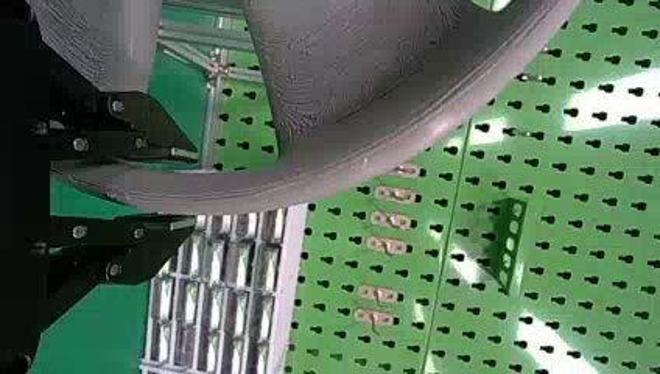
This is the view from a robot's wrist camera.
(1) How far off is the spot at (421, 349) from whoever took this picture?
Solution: The depth is 26.4 inches.
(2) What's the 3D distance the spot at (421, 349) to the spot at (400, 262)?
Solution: 7.3 inches or so.
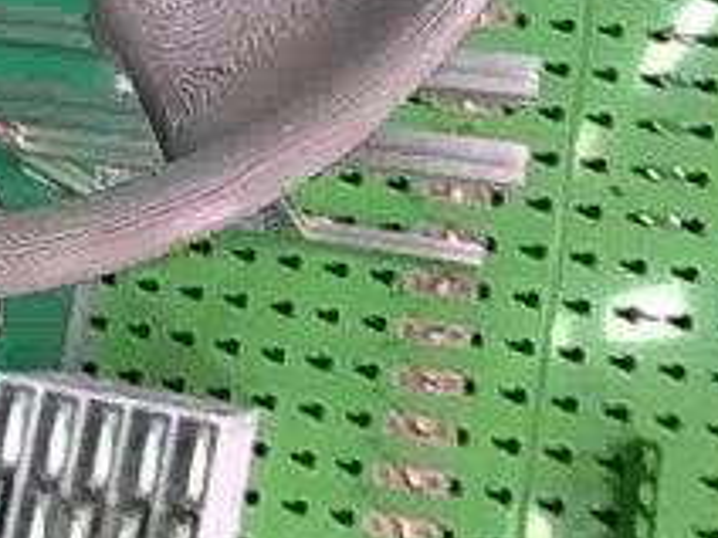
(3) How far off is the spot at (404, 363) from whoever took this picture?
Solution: The depth is 29.9 inches.
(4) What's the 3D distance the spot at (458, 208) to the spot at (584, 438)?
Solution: 10.3 inches or so.
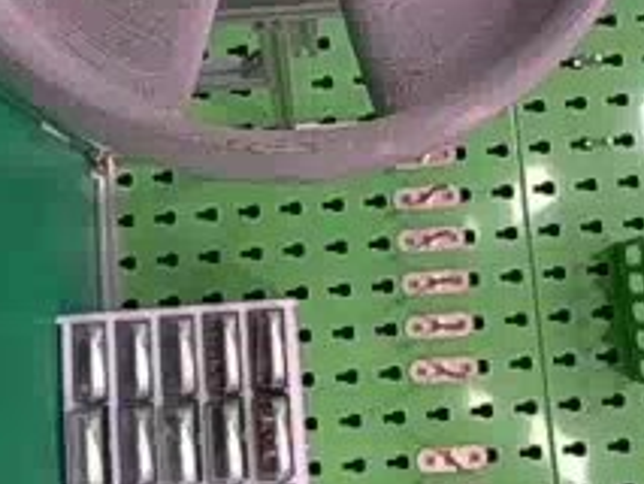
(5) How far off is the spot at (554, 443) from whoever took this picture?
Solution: The depth is 29.5 inches.
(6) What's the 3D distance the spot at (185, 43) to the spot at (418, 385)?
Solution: 23.2 inches or so.
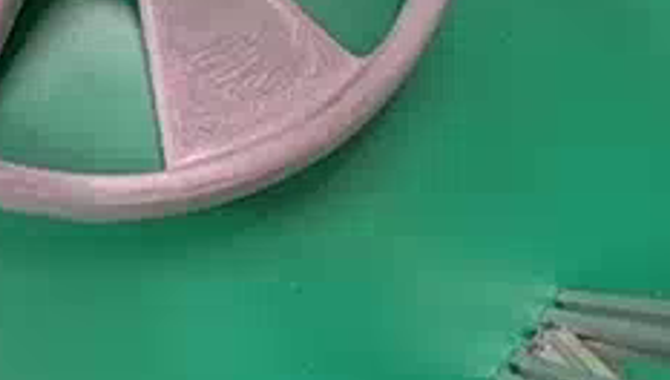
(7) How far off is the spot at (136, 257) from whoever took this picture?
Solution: The depth is 10.2 inches.
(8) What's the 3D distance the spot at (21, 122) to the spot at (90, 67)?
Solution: 1.4 inches or so.
